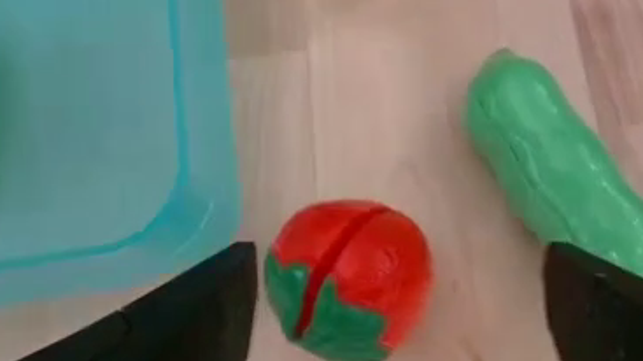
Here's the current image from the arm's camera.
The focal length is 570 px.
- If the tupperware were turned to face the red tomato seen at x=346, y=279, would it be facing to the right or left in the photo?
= right
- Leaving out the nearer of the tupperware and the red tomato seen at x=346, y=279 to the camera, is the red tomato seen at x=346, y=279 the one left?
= no
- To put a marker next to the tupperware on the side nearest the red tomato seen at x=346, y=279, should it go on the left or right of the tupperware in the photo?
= right
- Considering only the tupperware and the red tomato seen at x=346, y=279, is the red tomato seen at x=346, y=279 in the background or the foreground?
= the foreground
